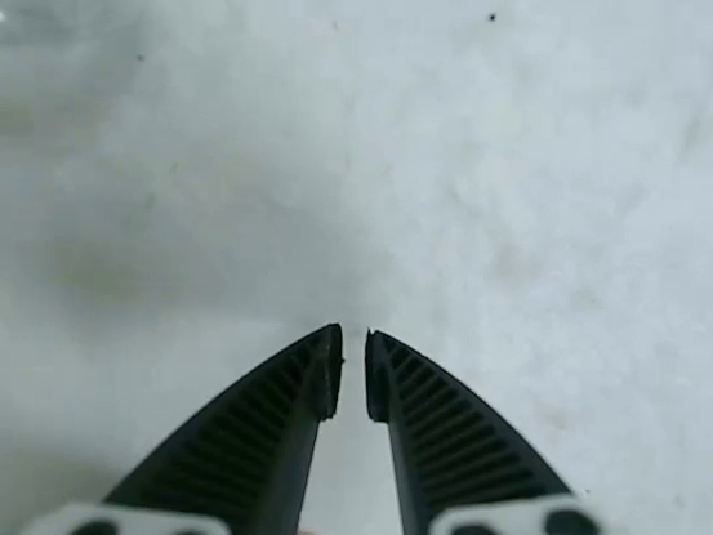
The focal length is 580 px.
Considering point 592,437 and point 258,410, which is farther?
point 592,437

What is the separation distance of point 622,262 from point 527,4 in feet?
0.199

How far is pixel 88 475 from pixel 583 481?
5.32 inches

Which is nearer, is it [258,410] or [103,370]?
[258,410]

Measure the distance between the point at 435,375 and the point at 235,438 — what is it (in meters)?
0.038

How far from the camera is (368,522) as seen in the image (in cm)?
16.6

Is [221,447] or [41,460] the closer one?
[221,447]

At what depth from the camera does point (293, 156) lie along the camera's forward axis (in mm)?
126

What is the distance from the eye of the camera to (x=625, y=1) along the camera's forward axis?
111 mm

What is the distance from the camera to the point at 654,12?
0.111 m

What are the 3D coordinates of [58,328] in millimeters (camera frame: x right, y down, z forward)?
(-73, 15, 146)

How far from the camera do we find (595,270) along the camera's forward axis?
0.133m

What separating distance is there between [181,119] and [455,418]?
0.271 feet

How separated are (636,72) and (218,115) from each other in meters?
0.086

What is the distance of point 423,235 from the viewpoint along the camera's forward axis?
0.131 m

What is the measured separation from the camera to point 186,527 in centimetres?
7.5

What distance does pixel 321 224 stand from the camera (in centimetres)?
13.2

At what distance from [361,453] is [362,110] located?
9.1cm

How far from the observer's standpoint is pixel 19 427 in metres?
0.159

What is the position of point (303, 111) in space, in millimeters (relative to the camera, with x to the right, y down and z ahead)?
(-11, -33, 122)

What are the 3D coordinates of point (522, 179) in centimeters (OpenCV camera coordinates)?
(3.6, -1.9, 12.5)
